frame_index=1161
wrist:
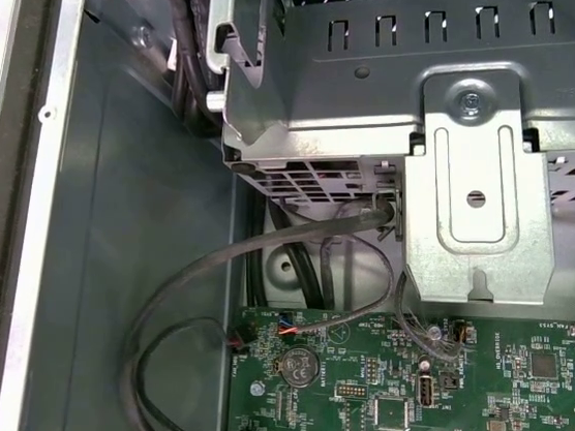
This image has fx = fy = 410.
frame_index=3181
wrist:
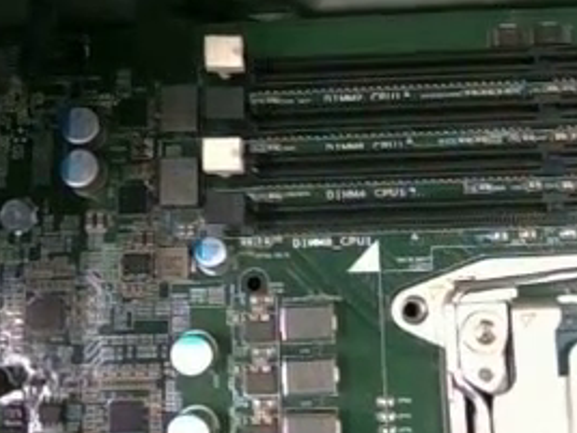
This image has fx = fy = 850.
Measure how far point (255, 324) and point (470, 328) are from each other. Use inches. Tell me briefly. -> Estimated: 1.7 inches.
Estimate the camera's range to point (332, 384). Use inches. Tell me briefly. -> Depth: 6.5 inches.
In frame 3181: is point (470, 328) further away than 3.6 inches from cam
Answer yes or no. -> Yes.
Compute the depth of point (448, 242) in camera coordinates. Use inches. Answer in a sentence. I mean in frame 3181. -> The depth is 6.9 inches.
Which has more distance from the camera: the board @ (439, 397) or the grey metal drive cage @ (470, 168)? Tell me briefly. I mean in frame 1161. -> The board.
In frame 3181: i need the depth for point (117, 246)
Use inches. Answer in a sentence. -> It's 6.9 inches away.
